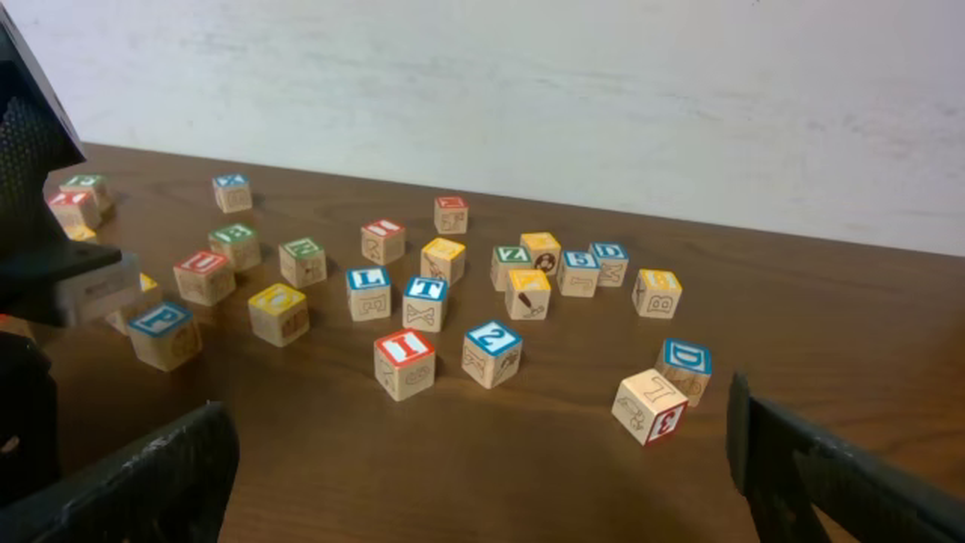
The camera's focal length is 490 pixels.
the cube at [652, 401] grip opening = 4.5 cm
